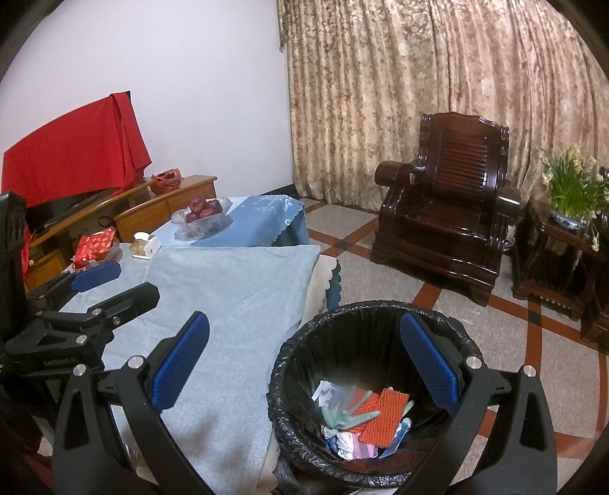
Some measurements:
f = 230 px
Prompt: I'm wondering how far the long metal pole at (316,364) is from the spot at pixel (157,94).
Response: There isn't a long metal pole in this view.

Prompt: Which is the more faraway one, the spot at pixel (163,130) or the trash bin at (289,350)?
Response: the spot at pixel (163,130)

